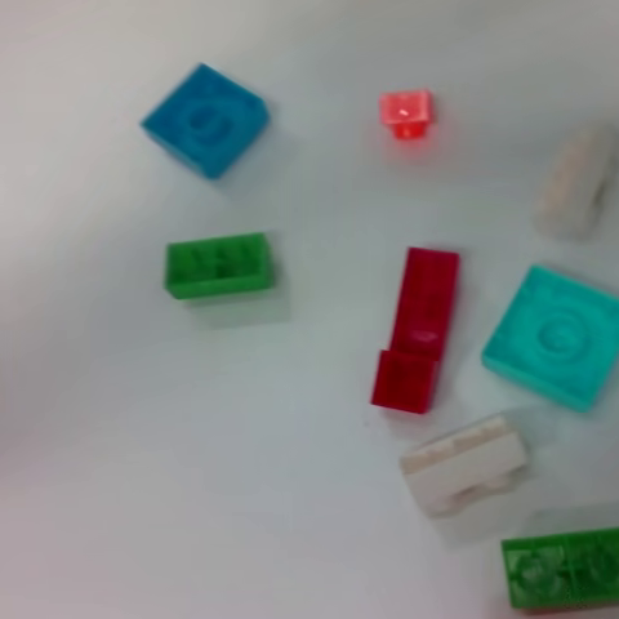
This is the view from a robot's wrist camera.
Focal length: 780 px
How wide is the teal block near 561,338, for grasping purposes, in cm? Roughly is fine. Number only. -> 3
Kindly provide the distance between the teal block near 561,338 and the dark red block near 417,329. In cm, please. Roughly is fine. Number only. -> 4
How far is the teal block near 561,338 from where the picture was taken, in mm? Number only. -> 214
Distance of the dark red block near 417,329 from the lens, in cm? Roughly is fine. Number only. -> 22
